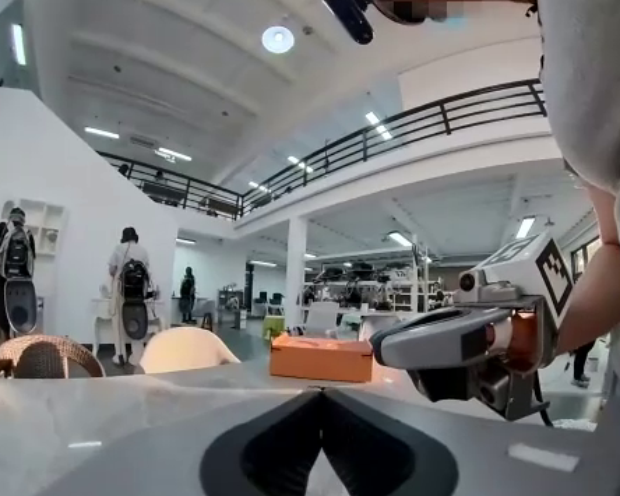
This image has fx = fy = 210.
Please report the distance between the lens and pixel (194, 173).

About 7.43 m

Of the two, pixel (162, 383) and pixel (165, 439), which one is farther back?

Pixel (162, 383)

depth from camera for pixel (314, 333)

About 2.47 m

